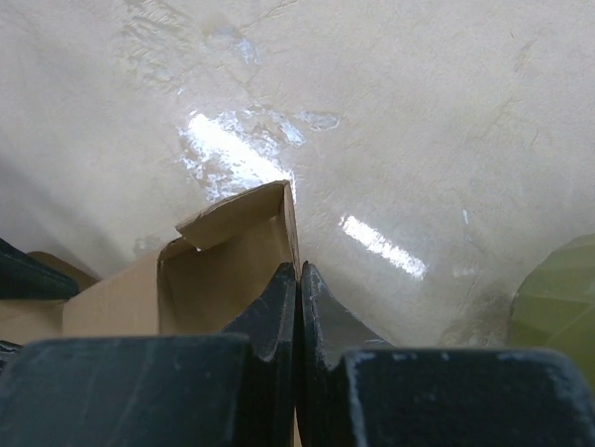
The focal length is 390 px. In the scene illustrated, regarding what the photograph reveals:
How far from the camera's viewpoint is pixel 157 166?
0.929 feet

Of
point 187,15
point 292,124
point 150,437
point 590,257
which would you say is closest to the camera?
point 150,437

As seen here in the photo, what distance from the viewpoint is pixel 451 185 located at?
0.254 metres

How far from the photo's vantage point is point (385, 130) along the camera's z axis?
26.4cm

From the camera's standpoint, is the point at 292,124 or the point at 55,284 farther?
the point at 292,124

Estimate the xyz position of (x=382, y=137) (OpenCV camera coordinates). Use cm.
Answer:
(5.8, -5.8, 26.4)

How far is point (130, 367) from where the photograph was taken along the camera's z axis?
3.2cm

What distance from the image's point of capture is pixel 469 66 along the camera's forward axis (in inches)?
10.30

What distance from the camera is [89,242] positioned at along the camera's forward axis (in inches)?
11.15

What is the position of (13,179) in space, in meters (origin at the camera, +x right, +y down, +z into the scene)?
(-0.217, -0.033, 0.298)

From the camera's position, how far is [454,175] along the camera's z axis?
10.01 inches

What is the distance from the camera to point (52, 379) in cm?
3.2

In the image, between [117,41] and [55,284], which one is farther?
[117,41]

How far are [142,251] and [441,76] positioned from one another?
241mm

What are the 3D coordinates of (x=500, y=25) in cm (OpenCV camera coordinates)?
(13.9, -13.6, 26.2)

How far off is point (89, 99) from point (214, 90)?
9.9 centimetres

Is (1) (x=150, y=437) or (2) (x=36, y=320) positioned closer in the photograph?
(1) (x=150, y=437)

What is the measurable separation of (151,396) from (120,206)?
280 millimetres

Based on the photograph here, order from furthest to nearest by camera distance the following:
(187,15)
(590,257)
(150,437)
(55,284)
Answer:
1. (187,15)
2. (55,284)
3. (590,257)
4. (150,437)

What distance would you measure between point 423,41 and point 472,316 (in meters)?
0.188

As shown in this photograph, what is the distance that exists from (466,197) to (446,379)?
243 millimetres

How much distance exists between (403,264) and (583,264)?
0.327 ft

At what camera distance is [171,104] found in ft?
0.943
